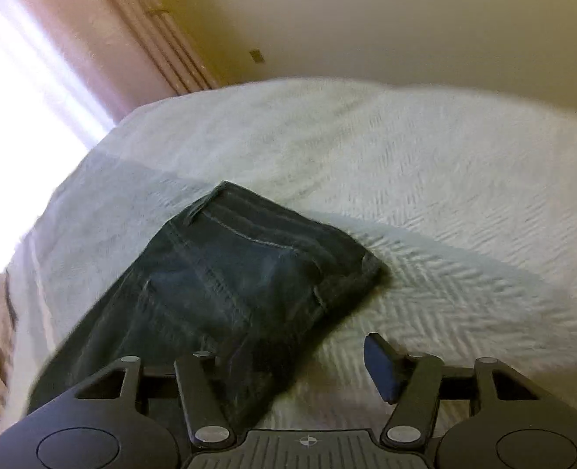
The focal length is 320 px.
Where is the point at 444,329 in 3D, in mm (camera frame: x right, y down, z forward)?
(81, 48, 151)

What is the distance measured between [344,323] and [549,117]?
23.7cm

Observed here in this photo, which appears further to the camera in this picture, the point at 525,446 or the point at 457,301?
the point at 457,301

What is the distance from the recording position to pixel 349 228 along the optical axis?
0.22m

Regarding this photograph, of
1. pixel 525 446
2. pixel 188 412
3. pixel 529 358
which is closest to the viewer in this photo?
pixel 525 446

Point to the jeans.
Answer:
(243, 287)

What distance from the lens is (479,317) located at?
0.14m

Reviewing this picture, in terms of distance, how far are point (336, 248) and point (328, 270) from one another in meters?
0.02

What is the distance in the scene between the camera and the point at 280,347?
0.604 ft

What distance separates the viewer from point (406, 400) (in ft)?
0.21

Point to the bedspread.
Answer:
(461, 222)

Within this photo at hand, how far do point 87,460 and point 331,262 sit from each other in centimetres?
17.7

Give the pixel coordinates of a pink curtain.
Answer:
[103, 47]

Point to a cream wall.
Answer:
(396, 25)

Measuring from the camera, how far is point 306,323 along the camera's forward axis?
18.7 centimetres

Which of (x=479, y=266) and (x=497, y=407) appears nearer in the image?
(x=497, y=407)

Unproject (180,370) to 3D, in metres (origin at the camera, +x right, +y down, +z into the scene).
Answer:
(-0.031, 0.037, 0.081)

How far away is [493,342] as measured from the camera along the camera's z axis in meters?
0.13

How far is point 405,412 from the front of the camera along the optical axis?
0.06 meters

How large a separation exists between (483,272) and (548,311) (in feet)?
0.14

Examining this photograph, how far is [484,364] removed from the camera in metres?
0.08
